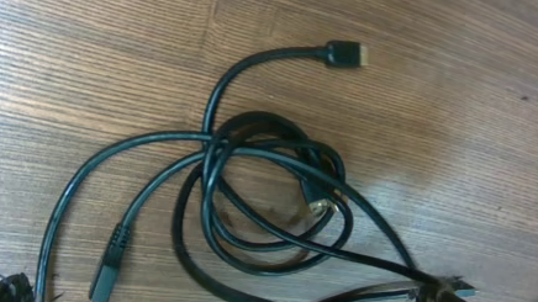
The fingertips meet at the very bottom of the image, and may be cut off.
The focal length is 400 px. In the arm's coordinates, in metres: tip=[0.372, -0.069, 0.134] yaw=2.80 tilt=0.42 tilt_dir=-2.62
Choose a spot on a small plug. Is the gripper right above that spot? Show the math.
Small plug: pixel (106, 276)
Where the gripper would land: (158, 183)
Error right in the image: about -0.031 m
Error up in the image: about -0.053 m
Image right, in the arm's axes = (cos(yaw), sin(yaw)) = (cos(2.80), sin(2.80)) = (-0.942, 0.335)
Image up, in the arm's axes = (-sin(yaw), cos(yaw)) = (-0.335, -0.942)
Move = error right * image right + error up * image up = -0.031 * (-0.942, 0.335) + (-0.053) * (-0.335, -0.942) = (0.047, 0.040) m
Goal = tip + move = (0.372, -0.069) + (0.047, 0.040) = (0.419, -0.029) m
Distance to move = sqrt(0.047^2 + 0.040^2) = 0.062 m
Lined up (within 0.02 m)? 0.062 >= 0.02, so no
